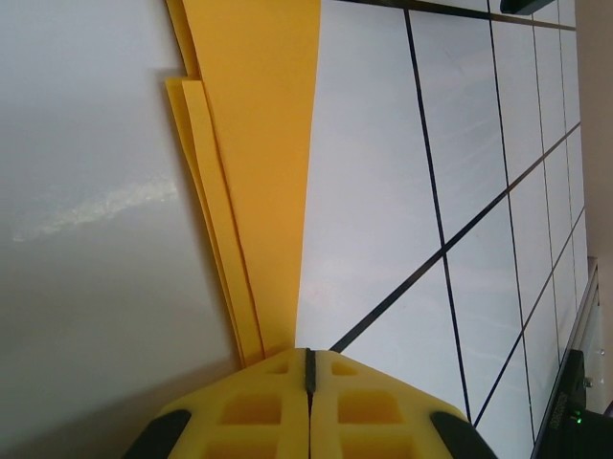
Query: The surface at (478, 367) — depth?
[A] 0.428 meters
[B] 0.198 meters
[C] 0.922 meters
Result: [B] 0.198 meters
Query: The surface at (273, 351) — depth?
[A] 0.064 meters
[B] 0.092 meters
Result: [B] 0.092 meters
Query: The surface at (234, 199) — depth?
[A] 0.169 meters
[B] 0.084 meters
Result: [B] 0.084 meters
Query: The surface at (195, 146) — depth?
[A] 0.077 meters
[B] 0.053 meters
Result: [A] 0.077 meters
Query: The surface at (579, 424) — depth?
[A] 1.205 meters
[B] 0.316 meters
[C] 0.771 meters
[D] 0.493 meters
Result: [B] 0.316 meters
Query: The surface at (159, 285) — depth?
[A] 0.047 meters
[B] 0.074 meters
Result: [B] 0.074 meters
Query: So how far away from us is the surface at (258, 47) in this picture?
[A] 0.135 meters
[B] 0.039 meters
[C] 0.059 meters
[D] 0.089 meters
Result: [D] 0.089 meters
